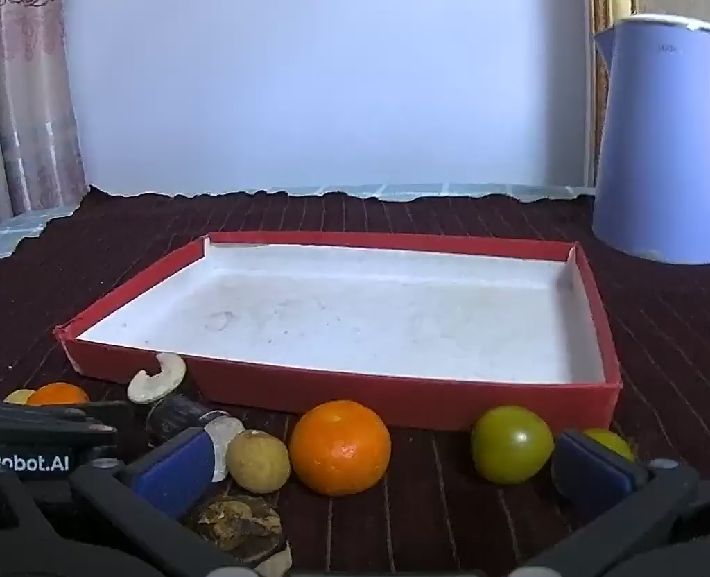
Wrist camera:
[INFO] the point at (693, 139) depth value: 38.3 centimeters
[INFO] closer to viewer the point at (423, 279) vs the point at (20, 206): The point at (423, 279)
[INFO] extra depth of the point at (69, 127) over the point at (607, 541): 111.3 centimeters
